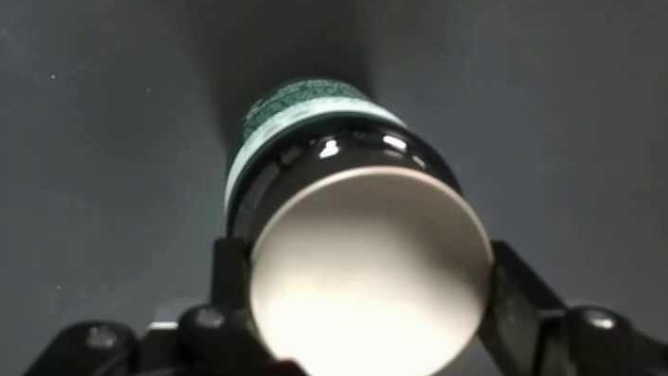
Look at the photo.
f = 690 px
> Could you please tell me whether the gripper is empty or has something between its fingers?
It has something between its fingers.
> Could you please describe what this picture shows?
A dark rounded object with a pale, cream-coloured circular end and a green and white part at its far end sits between black gripper fingers, over a plain grey surface.
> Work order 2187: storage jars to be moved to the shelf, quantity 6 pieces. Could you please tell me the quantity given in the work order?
6 pieces
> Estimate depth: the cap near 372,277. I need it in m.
Maybe 0.159 m.
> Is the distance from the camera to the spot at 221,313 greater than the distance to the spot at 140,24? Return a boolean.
False
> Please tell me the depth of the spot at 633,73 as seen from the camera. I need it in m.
Looks like 0.295 m.
